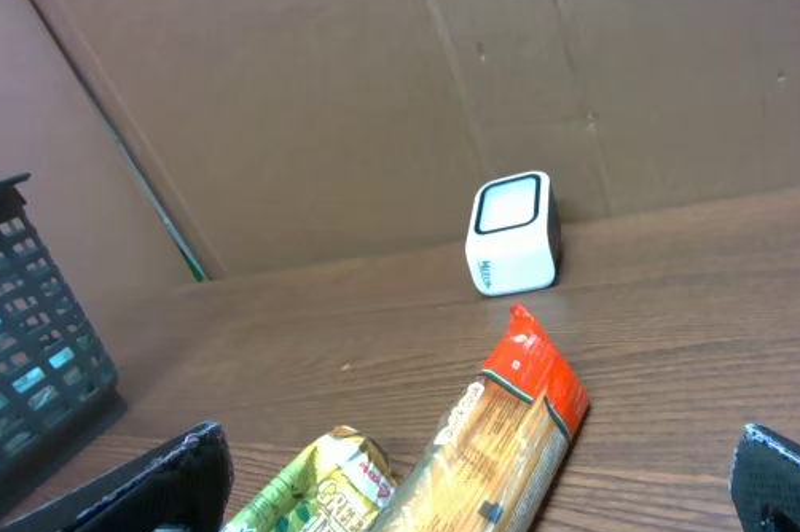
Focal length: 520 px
Operator: Should the TCP slide left or right to align with the green packet seen at <319, 502>?
a) left b) right
Robot: a) left
Operator: Compute the x-y correction (tool frame, no approach) needed to point the gripper at the pasta packet seen at <464, 505>.
a) left 0.009 m / up 0.154 m b) left 0.009 m / down 0.154 m
Robot: b) left 0.009 m / down 0.154 m
Operator: Find the gripper-frame vertical offset from the pointing axis to the green packet seen at <319, 502>.
a) up 0.193 m b) down 0.193 m
Robot: b) down 0.193 m
Operator: Along the tool's pointing axis, how far past the tip is the green packet seen at <319, 502>?
a) 0.295 m b) 0.574 m c) 0.152 m
Robot: c) 0.152 m
Operator: would 0.07 m of forward travel leave the gripper short of the pasta packet seen at <464, 505>
a) No b) Yes
Robot: b) Yes
